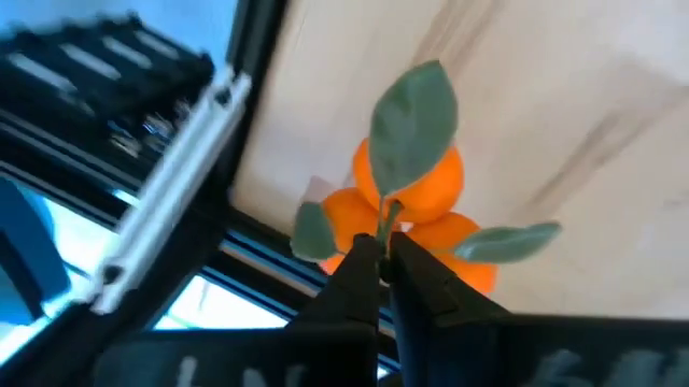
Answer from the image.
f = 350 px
**Question:** Check if the spot at pixel 356,42 is closer to camera than the spot at pixel 616,280. Yes or no?
**Answer:** yes

**Question:** Check if the spot at pixel 328,162 is closer to camera than the spot at pixel 309,227. Yes or no?
**Answer:** no

**Question:** What's the distance between the spot at pixel 616,280 and the spot at pixel 356,42, in centimeters?
**Answer:** It's about 20.8 cm.

**Question:** What depth would a depth sensor at the camera report for the spot at pixel 198,109, in centimeters?
**Answer:** The camera is 19.4 cm from the spot at pixel 198,109.

